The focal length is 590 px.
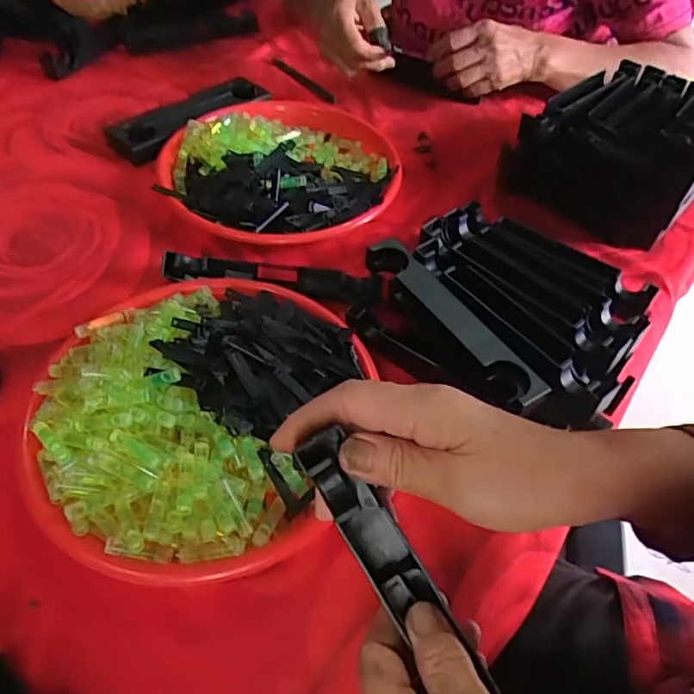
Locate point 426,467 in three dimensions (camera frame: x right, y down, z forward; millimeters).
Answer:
(36, 54, 266)

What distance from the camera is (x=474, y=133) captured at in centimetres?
73.3

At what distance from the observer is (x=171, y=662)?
1.153 feet

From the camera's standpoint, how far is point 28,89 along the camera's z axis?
768 millimetres

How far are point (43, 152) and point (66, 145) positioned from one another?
28mm

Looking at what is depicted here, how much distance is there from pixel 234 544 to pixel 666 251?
517mm

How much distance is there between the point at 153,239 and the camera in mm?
581

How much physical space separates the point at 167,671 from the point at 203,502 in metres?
0.098

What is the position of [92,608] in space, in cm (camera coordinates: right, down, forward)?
(-15.7, 16.1, 36.4)

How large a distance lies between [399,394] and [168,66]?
2.336ft

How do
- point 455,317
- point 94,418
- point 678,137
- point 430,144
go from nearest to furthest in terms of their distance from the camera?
1. point 94,418
2. point 455,317
3. point 678,137
4. point 430,144

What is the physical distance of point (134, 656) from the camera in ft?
1.155

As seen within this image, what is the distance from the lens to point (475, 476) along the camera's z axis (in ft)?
0.830

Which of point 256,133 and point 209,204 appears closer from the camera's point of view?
point 209,204

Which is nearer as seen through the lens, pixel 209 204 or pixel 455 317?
pixel 455 317

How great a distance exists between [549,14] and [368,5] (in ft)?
1.003

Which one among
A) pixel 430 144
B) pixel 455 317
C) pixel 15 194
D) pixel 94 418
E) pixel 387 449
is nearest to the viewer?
pixel 387 449

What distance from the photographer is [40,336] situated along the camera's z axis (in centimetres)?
51.5

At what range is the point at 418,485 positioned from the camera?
0.268 metres

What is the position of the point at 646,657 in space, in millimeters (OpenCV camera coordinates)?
(203, 210, 400)

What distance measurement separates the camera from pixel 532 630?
1.379 ft

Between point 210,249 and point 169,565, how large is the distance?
314 millimetres

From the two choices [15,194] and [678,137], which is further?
[15,194]
